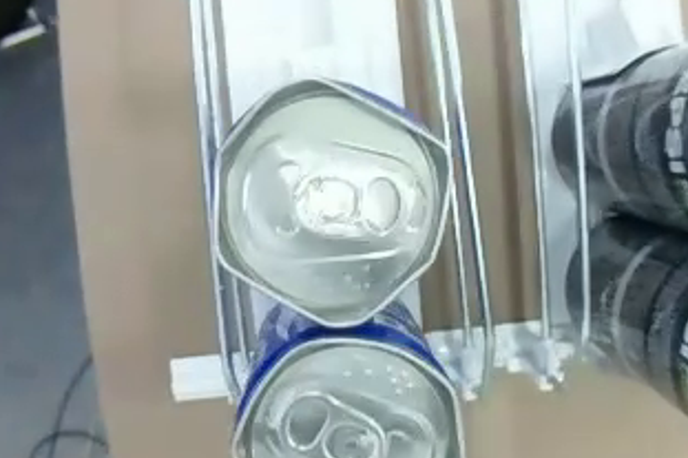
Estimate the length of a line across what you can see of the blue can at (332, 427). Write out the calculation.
Physical size ~ 5.1 cm
Edges: (235, 429), (460, 425)
Apparent size = sqrt((460 - 235)**2 + (429 - 425)**2) = 225 px
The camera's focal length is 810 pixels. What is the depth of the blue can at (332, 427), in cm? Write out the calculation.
Distance = focal length * physical size / apparent size = 810 * 5.1 / 225 = 18.4 cm
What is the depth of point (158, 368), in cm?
31.9
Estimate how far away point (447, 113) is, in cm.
30.6
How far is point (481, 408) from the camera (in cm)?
33.1
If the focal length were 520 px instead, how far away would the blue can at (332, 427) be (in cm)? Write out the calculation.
Distance = focal length * physical size / apparent size = 520 * 5.1 / 225 = 11.8 cm
